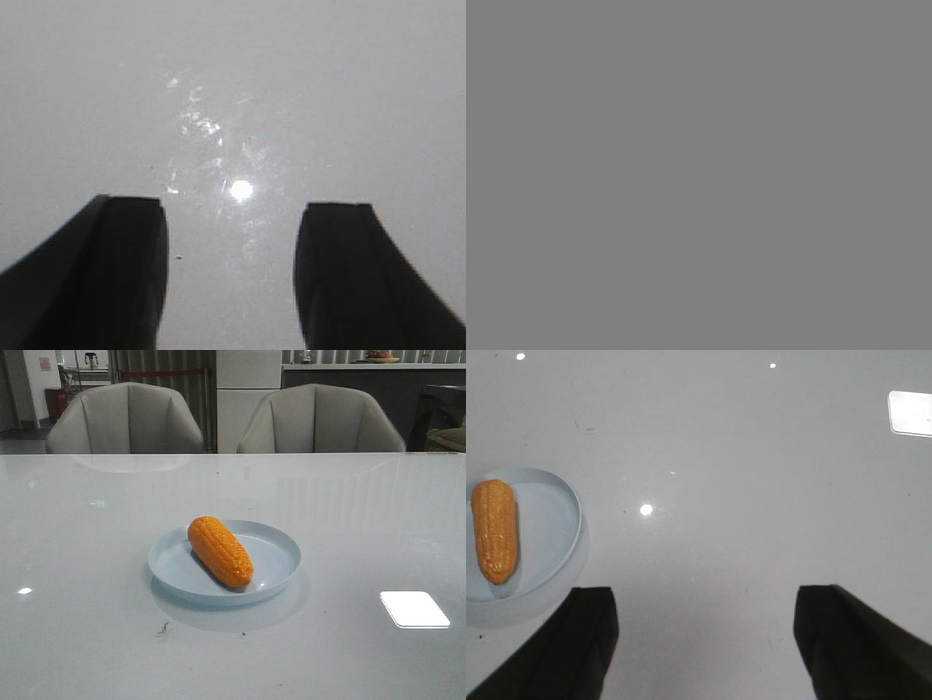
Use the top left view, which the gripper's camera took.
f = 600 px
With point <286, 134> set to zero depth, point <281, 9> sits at 67 millimeters.
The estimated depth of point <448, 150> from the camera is 405 millimeters.
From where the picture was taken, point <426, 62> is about 446 millimeters away.
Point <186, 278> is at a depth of 377 millimeters.
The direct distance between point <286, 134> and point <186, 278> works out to 122 millimeters.
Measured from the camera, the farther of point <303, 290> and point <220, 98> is point <220, 98>.
